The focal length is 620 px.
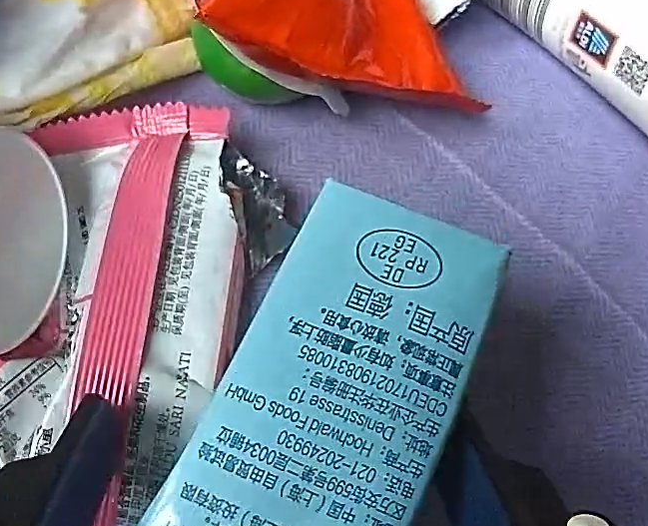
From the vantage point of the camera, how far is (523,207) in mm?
169

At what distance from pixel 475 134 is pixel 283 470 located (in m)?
0.125

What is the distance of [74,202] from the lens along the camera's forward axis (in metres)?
0.145

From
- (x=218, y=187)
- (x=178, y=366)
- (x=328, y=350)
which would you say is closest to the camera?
(x=328, y=350)

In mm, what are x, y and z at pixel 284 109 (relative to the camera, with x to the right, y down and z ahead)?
(-12, -47, 183)

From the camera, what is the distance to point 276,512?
0.290 feet

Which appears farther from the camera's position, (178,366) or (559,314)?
(559,314)

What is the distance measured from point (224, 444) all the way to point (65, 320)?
0.195ft

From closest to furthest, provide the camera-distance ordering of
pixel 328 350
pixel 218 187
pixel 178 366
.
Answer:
pixel 328 350
pixel 178 366
pixel 218 187

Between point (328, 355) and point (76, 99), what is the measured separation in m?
0.104

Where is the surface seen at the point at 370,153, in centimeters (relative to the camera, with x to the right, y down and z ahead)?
(1.4, -3.2, 17.7)

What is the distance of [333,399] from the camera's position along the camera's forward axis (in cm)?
9.6

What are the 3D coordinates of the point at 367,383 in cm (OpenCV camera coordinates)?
(0.7, 1.9, 9.7)

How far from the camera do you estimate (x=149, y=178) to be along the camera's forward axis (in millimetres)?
146

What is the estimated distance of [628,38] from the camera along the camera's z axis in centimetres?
15.4

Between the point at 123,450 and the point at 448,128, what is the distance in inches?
5.10

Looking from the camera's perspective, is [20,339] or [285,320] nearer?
[285,320]

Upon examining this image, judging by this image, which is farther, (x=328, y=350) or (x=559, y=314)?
(x=559, y=314)

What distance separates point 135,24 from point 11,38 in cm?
3.9

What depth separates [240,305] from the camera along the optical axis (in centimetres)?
13.8

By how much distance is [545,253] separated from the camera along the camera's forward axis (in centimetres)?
16.3

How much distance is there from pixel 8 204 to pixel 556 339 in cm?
13.7

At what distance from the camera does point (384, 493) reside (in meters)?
0.090
